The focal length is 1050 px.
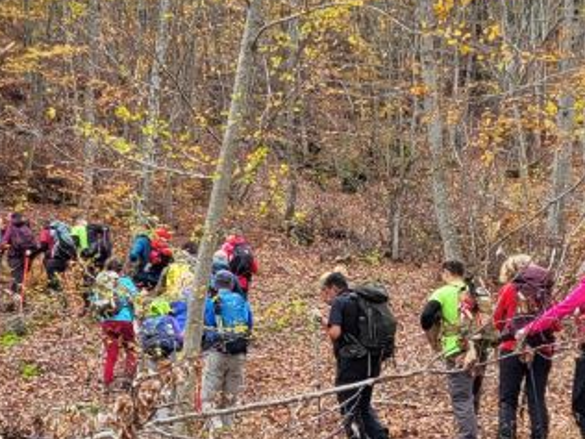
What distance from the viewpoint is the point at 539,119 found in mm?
17555

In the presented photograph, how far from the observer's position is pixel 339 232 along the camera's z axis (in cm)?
2333

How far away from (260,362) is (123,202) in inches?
270

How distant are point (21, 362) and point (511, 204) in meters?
8.51

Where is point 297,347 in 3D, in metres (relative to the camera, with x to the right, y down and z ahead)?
(0.09, 1.76, 14.65)

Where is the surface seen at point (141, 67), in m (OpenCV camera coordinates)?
(-2.55, -2.67, 20.05)

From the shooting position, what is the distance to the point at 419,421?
36.1 ft

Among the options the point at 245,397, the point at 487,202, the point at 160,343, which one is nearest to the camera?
the point at 160,343

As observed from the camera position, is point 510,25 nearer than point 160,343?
No

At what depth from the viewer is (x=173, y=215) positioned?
22027mm

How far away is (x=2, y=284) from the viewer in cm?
1721

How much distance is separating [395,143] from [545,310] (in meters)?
14.6

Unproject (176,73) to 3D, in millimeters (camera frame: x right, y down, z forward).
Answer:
(-1731, -2298, 17749)

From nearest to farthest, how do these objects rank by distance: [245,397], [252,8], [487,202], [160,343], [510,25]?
[252,8] → [160,343] → [245,397] → [487,202] → [510,25]

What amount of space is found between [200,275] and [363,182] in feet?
53.5

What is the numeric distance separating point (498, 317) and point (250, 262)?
352 cm

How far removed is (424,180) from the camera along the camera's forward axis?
2252 centimetres

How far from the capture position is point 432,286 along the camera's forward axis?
19599mm

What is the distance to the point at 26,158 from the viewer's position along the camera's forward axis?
82.2 ft

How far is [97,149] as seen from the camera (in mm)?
23112

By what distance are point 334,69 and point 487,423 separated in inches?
466

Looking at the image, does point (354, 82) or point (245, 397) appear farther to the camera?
point (354, 82)

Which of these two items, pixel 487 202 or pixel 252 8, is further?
pixel 487 202
